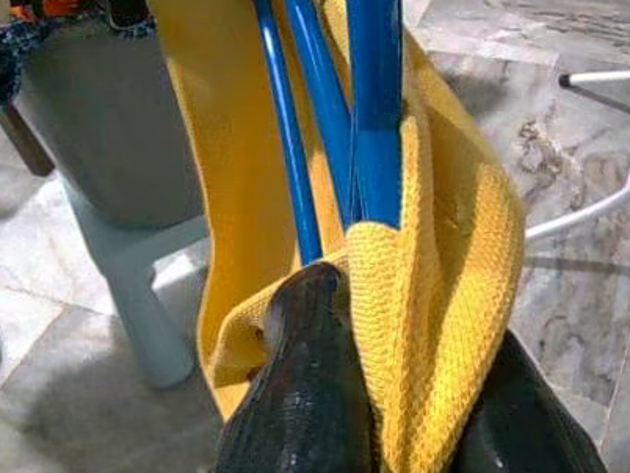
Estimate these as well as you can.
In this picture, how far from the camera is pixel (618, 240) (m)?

1.030 meters

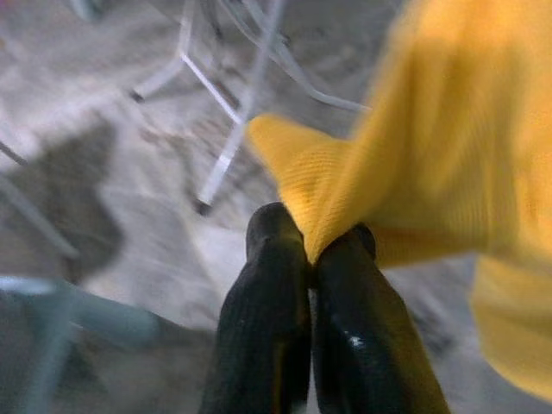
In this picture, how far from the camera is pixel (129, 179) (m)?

0.938 meters

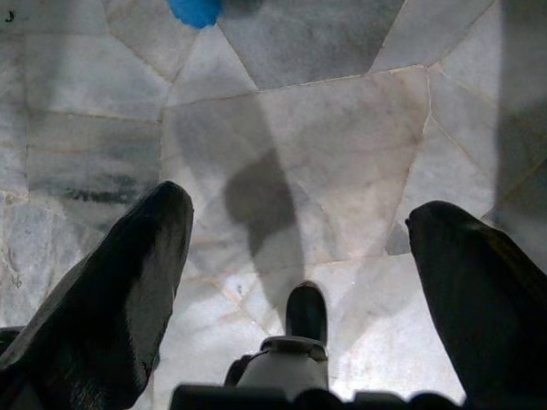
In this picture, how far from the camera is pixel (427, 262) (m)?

0.093 meters

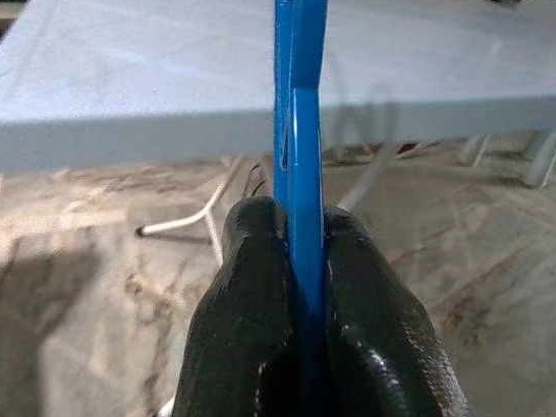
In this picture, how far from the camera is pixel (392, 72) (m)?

0.420 meters

